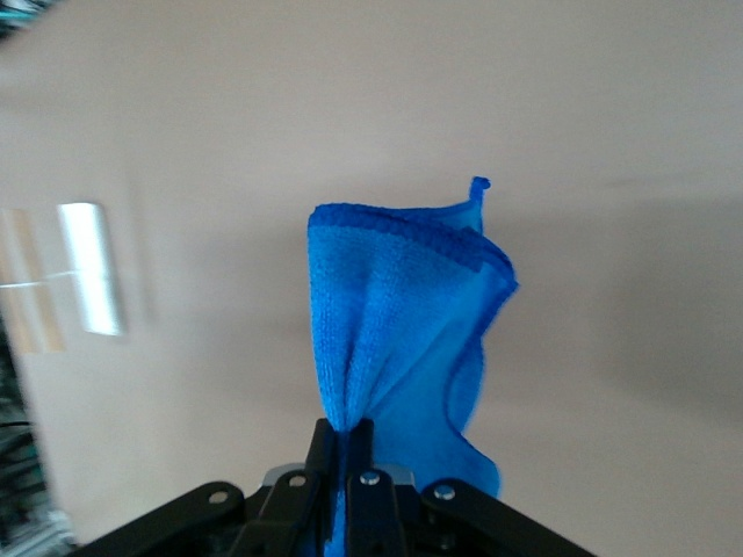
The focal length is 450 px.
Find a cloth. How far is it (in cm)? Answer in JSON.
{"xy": [411, 284], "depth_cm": 15.1}
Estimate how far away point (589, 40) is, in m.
0.318
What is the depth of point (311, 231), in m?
0.152
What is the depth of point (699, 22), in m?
0.283
